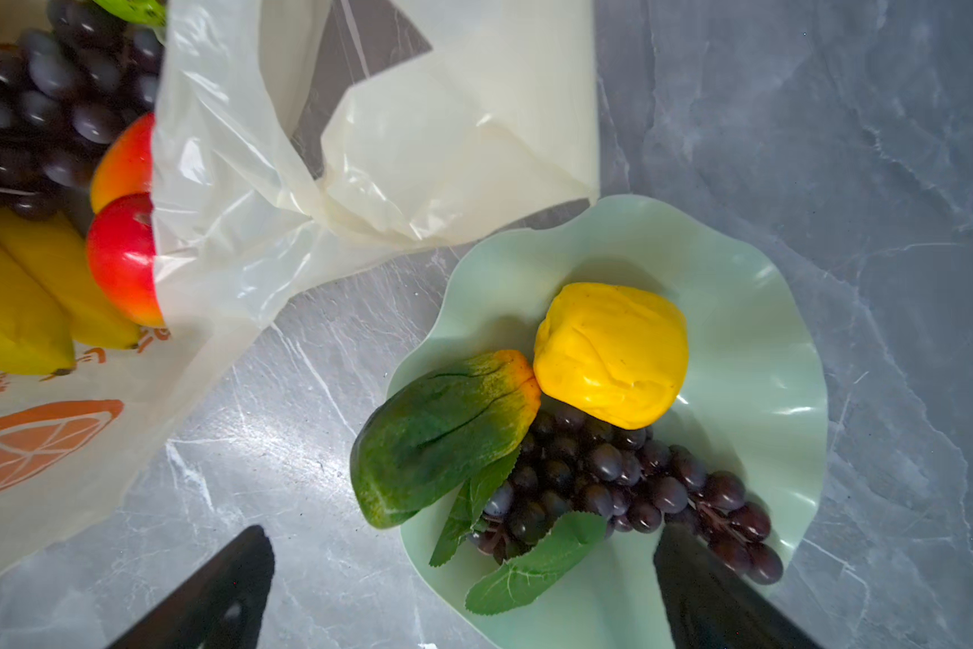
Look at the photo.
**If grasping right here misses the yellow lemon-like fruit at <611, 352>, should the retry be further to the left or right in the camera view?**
right

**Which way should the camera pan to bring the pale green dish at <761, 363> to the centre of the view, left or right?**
right

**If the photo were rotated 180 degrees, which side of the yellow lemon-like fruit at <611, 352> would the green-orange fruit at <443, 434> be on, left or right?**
right

